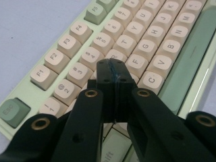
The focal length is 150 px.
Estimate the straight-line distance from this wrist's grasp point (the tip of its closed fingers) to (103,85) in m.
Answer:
0.025

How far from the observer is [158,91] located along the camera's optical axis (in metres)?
0.121

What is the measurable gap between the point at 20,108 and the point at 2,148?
0.192 feet

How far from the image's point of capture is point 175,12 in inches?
5.89

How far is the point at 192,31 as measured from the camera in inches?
5.59

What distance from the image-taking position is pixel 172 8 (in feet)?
0.491

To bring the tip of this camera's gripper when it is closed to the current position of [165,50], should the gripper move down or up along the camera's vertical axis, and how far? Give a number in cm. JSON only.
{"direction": "up", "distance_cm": 2.2}

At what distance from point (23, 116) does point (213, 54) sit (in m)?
0.171

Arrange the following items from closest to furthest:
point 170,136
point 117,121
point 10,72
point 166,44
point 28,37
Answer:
point 170,136, point 117,121, point 166,44, point 10,72, point 28,37

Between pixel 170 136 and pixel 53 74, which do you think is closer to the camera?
pixel 170 136

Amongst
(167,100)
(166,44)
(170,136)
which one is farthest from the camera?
(166,44)

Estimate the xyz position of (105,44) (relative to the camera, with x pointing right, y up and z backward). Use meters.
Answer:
(-0.002, 0.034, -0.134)

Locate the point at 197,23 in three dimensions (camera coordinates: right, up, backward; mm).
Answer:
(86, 56, -144)

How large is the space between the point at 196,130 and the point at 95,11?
137 millimetres

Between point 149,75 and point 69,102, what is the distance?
6.8 centimetres

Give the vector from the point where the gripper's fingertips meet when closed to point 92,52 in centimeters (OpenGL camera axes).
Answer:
(-1.4, 2.0, -2.3)

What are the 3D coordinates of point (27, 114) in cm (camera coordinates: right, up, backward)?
(-6.7, -2.8, -11.8)

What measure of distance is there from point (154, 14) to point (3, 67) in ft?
0.628

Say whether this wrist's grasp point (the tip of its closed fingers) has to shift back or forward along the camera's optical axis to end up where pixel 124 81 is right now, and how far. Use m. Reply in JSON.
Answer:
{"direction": "back", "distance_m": 0.022}

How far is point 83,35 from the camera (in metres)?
0.141

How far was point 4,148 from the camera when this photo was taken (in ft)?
0.445

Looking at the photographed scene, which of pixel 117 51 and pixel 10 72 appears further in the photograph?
pixel 10 72

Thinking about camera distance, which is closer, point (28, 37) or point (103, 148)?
point (103, 148)

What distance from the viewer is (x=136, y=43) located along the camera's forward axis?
140 mm

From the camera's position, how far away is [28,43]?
0.636 ft

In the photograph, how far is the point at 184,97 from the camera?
0.116m

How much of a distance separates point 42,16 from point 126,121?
20.7 centimetres
